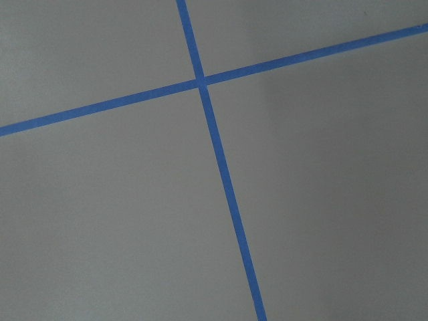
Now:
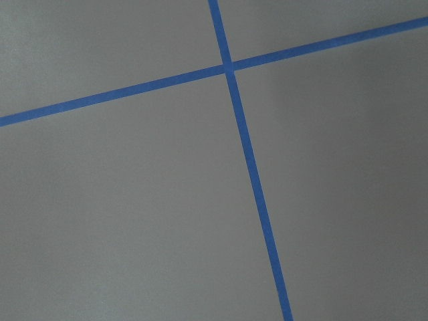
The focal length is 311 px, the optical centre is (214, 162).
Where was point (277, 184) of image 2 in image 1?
[251, 195]
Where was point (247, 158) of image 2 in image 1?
[222, 170]
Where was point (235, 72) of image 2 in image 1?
[208, 86]
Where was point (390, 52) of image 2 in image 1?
[356, 66]
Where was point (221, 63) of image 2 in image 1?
[194, 78]
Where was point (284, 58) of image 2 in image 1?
[255, 72]
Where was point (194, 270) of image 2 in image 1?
[171, 282]
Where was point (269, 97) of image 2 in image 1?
[241, 110]
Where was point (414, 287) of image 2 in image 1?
[386, 292]
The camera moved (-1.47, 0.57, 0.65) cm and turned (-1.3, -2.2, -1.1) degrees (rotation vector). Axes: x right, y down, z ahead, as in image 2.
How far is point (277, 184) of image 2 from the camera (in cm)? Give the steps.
Match in image 1: (251, 195)
Lens distortion: small
Corrected for the turn = (251, 195) rotated by (1.3, 2.2, 1.1) degrees = (263, 189)
Disparity in x = 263 − 277 = -14 px
Pixels from centre = 263 − 214 = 49 px
Depth = (focal length × move right − pixels from centre × move ahead) / disparity = (311 × (-1.47) − 49 × 0.65) / (-14) = (-457.17 − 31.85) / (-14) = -489.02 / (-14) = 34.9 cm
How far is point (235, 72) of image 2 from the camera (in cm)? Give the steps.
Match in image 1: (208, 86)
Lens distortion: small
Corrected for the turn = (208, 86) rotated by (1.3, 2.2, 1.1) degrees = (221, 78)
Disparity in x = 221 − 235 = -14 px
Pixels from centre = 221 − 214 = 7 px
Depth = (focal length × move right − pixels from centre × move ahead) / disparity = (311 × (-1.47) − 7 × 0.65) / (-14) = (-457.17 − 4.55) / (-14) = -461.72 / (-14) = 33.0 cm
